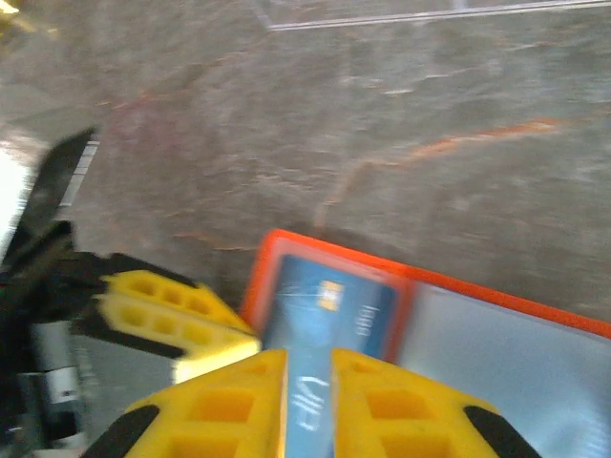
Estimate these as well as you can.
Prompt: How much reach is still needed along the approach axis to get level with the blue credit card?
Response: 5.2 cm.

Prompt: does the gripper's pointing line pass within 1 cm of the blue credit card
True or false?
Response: False.

